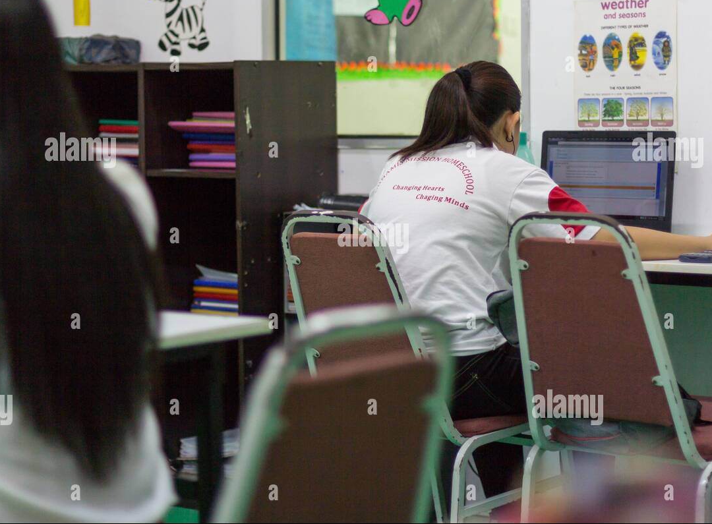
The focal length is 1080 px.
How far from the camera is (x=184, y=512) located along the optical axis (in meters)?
2.86

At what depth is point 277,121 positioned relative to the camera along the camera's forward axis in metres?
3.31

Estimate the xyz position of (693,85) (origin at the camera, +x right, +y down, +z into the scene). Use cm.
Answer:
(96, -50, 306)

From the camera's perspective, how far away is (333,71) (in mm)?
3540

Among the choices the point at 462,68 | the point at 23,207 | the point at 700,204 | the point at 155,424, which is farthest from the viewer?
the point at 700,204

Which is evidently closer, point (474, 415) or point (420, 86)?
point (474, 415)

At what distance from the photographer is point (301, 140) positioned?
135 inches

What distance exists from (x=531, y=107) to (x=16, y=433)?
8.49ft

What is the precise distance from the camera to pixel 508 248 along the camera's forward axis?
79.7 inches

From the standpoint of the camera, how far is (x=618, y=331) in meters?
1.93

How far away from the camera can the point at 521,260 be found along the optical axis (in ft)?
6.57

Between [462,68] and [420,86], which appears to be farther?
[420,86]

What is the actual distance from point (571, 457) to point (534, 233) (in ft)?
2.23

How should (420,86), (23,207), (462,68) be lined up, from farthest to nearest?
(420,86) → (462,68) → (23,207)

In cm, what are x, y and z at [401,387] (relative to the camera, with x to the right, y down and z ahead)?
(4, 11, 96)

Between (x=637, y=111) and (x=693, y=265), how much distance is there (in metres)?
0.87

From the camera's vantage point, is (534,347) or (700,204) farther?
(700,204)

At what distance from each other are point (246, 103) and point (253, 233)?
0.39 metres

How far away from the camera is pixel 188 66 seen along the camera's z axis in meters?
3.30

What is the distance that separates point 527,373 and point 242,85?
148 cm

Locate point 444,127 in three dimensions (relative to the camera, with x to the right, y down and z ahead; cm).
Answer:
(20, -31, 247)

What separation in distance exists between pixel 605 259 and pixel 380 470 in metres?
0.98

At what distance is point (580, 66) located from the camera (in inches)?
129
